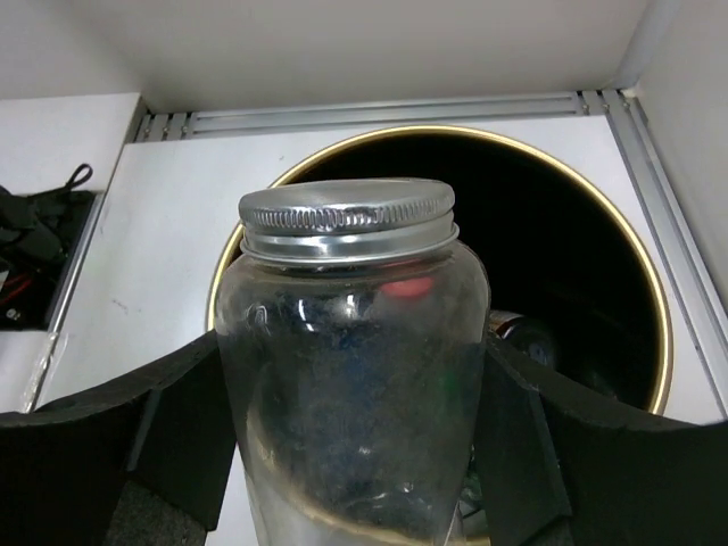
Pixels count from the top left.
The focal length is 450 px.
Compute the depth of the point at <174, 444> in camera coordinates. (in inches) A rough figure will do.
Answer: Approximately 4 inches.
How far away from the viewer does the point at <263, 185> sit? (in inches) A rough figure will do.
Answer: The camera is 23 inches from the point at <263, 185>.
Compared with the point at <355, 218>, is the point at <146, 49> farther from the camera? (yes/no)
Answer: Yes
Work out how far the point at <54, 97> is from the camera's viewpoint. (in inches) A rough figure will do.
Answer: About 28 inches.
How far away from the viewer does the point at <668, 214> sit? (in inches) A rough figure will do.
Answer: 22 inches.
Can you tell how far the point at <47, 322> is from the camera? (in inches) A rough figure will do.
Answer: Approximately 20 inches.
